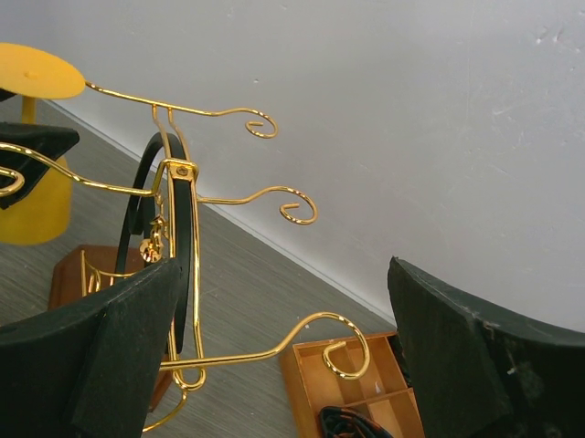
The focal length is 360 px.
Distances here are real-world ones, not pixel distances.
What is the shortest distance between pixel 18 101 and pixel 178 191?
1.757 feet

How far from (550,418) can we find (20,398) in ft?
0.302

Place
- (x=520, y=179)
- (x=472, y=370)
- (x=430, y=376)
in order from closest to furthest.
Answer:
(x=472, y=370), (x=430, y=376), (x=520, y=179)

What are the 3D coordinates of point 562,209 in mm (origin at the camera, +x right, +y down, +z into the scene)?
(370, -19, 478)

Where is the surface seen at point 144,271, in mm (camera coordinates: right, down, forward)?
(-50, 17, 125)

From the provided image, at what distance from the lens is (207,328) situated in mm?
493

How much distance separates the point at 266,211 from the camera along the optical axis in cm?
63.6

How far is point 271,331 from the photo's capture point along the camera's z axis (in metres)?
0.537

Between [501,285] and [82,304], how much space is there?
633 mm

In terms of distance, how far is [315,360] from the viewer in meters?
0.536

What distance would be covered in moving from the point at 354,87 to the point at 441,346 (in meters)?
0.432

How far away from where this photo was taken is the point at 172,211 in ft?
0.732

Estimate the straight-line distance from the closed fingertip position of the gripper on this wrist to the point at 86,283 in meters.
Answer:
0.377

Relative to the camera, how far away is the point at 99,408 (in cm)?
8.7

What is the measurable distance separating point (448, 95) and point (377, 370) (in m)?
0.422

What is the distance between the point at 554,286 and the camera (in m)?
0.550

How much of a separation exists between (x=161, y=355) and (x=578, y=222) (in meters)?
0.567

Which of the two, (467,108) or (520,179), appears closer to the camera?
(467,108)

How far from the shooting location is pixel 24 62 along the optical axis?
11.17 inches

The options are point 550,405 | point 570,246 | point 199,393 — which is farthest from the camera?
point 570,246

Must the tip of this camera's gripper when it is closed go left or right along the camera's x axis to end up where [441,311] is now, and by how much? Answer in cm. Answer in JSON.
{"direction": "right", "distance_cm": 4.4}

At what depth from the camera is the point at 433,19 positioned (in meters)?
0.401

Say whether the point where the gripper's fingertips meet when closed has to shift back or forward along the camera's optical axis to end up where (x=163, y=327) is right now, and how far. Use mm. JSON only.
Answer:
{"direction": "back", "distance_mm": 20}

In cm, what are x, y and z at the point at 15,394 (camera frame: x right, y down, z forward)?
(-4.7, 3.0, 6.1)

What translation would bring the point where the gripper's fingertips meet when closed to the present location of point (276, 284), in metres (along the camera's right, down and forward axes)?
(-0.016, 0.084, 0.449)

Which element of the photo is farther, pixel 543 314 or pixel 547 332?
pixel 543 314

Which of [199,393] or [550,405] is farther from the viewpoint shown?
[199,393]
